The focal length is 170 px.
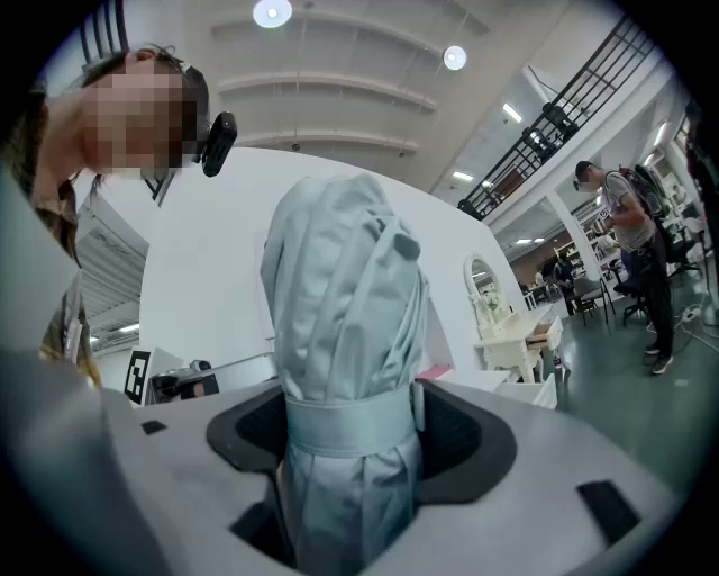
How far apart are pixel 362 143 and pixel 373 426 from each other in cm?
551.2

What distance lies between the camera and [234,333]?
2.237 feet

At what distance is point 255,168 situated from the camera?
3.951 ft

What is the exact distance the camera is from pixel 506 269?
1837mm

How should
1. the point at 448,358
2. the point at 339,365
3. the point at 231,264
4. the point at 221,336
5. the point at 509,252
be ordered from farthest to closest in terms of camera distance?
the point at 509,252
the point at 448,358
the point at 231,264
the point at 221,336
the point at 339,365

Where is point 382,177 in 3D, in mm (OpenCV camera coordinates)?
(258, -1348, 1745)

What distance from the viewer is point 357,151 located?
3863 millimetres

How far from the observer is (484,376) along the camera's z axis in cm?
70.2

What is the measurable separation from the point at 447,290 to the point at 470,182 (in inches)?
195.80

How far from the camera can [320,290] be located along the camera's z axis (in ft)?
0.234

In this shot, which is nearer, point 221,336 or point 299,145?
point 221,336

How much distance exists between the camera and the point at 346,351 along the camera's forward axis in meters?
0.068

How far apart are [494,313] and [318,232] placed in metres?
1.824

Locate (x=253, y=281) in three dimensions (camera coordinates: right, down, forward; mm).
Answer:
(-559, -57, 798)

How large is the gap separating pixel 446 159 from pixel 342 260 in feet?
19.259

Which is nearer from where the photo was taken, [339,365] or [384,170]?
[339,365]

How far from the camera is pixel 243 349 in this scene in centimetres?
67.3

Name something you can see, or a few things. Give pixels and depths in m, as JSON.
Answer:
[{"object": "umbrella", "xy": [342, 338], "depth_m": 0.068}]
